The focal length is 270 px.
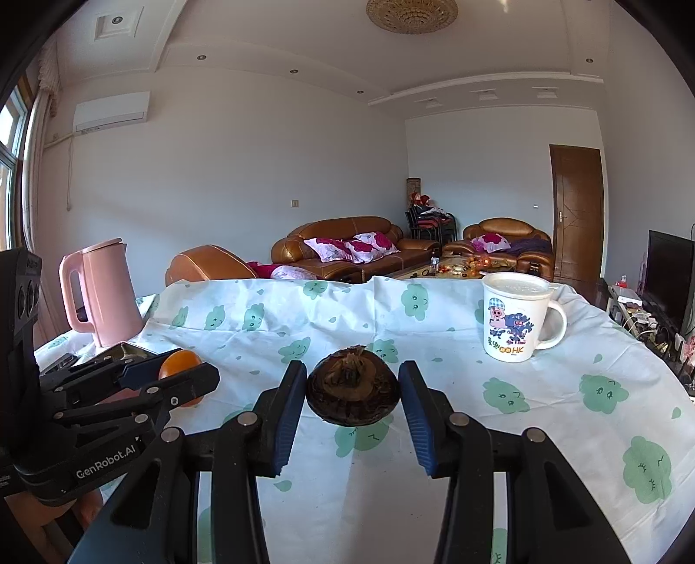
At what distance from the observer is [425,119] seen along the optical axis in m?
3.911

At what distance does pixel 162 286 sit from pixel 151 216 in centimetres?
66.6

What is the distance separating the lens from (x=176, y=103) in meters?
1.665

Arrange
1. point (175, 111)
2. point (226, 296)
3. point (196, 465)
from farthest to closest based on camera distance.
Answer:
1. point (175, 111)
2. point (226, 296)
3. point (196, 465)

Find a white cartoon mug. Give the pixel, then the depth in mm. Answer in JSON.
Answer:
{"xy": [514, 321], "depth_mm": 270}

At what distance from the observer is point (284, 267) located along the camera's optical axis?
5.409 ft

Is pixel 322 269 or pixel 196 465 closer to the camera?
pixel 196 465

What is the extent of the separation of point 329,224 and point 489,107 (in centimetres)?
337.8

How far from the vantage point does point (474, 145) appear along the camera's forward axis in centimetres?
352.2

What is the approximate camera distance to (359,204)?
3.712 meters

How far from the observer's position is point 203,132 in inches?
78.41

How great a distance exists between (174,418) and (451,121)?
16.559ft

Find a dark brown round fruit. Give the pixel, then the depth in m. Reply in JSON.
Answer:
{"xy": [353, 392], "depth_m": 0.109}

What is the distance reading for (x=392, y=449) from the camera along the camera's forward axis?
0.191 metres

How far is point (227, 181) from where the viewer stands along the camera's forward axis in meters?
2.328

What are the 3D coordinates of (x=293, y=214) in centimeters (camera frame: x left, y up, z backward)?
(67.2, 99.9, -299.6)

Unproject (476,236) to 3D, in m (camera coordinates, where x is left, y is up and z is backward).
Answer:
(-1.835, 0.914, -3.532)

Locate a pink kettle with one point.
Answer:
(100, 290)

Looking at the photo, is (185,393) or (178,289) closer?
(185,393)

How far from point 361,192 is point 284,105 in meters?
1.715
